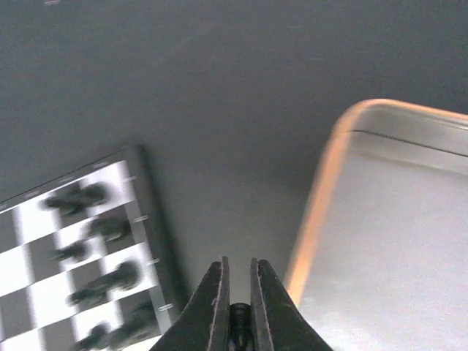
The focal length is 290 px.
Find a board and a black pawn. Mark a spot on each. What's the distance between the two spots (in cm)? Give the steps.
Board: pixel (38, 318), depth ≈ 20.7 cm
Black pawn: pixel (77, 251), depth ≈ 20.6 cm
Difference in the image plane ≈ 5.8 cm
Depth difference = 20.7 - 20.6 = 0.1 cm
Distance = √(difference in the image plane² + depth difference²) = √(5.8² + 0.1²) = 5.8 cm
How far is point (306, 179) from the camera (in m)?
0.206
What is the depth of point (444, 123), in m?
0.152
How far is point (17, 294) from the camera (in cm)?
21.4
